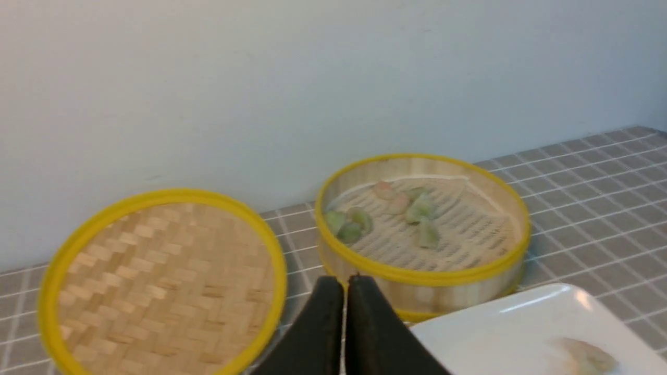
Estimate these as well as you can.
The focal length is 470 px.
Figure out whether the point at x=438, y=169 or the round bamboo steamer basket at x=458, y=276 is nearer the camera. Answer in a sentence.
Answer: Out of the round bamboo steamer basket at x=458, y=276 and the point at x=438, y=169, closest to the camera is the round bamboo steamer basket at x=458, y=276.
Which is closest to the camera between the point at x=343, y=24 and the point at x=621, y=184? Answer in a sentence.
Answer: Measured from the camera, the closer of the point at x=343, y=24 and the point at x=621, y=184 is the point at x=343, y=24.
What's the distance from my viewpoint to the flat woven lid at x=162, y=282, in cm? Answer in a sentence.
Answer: The flat woven lid at x=162, y=282 is at a depth of 55.1 centimetres.
